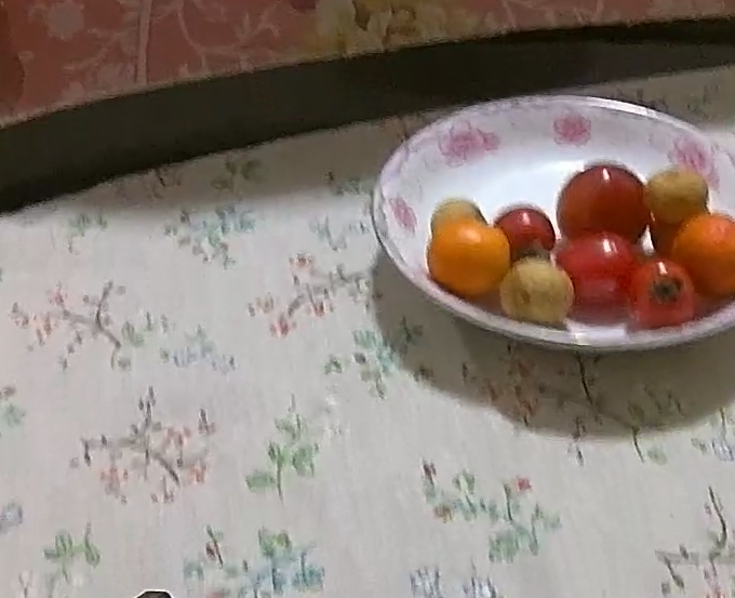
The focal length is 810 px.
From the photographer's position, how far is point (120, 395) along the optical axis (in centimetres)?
32.2

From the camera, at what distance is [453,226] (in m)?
0.326

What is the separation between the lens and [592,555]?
0.814ft

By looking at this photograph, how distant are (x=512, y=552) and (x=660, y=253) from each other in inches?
5.97

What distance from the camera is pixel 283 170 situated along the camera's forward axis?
0.437 m

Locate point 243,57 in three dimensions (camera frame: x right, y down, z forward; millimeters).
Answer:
(-67, -130, 417)

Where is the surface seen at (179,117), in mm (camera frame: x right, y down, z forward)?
(-104, -102, 435)

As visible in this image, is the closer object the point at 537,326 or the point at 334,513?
the point at 334,513

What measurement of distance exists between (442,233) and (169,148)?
19.6 centimetres

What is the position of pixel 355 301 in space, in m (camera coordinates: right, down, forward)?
(-0.005, 0.001, 0.356)

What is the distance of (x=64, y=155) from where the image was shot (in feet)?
1.429

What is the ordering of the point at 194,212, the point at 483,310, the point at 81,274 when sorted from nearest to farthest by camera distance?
the point at 483,310 < the point at 81,274 < the point at 194,212

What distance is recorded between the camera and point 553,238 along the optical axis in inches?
13.28

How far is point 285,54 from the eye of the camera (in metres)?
0.418

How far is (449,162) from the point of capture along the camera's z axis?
394 mm

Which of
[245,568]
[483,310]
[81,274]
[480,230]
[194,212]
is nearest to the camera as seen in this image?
[245,568]

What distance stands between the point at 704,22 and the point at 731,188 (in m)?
0.134

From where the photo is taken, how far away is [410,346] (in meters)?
0.332

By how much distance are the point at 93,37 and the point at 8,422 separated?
0.216 meters

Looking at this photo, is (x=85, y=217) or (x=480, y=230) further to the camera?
(x=85, y=217)

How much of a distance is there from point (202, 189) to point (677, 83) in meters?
0.279

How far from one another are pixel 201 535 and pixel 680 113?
1.174ft
